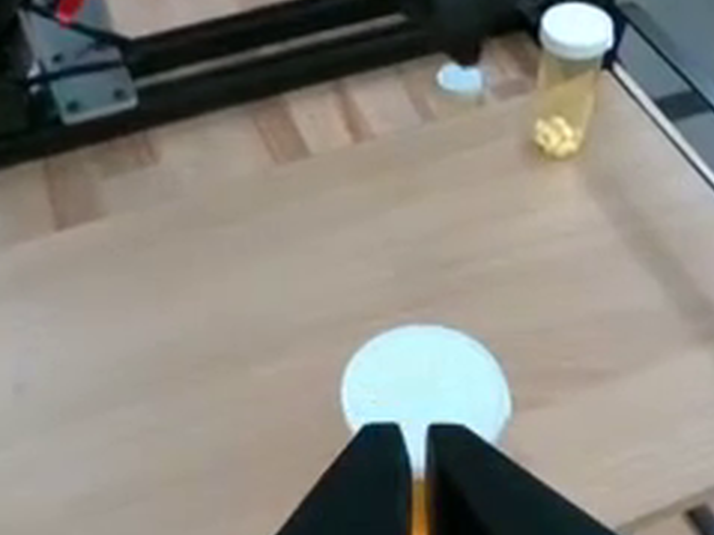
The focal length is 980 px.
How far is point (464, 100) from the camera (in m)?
0.646
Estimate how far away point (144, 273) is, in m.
0.375
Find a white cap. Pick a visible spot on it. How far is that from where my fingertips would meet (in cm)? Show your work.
Where the fingertips would meet: pixel (433, 473), depth ≈ 10.9 cm
White cap: pixel (422, 378), depth ≈ 26.3 cm
Forward = object depth − fingertip depth = 26.3 − 10.9 = 15.4 cm
Right of the fingertips ≈ 1.2 cm
Down from the fingertips ≈ 0.0 cm
Total distance = √(forward² + right² + down²) = √(15.4² + 1.2² + 0.0²) = 15.4 cm
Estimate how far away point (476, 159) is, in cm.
40.7
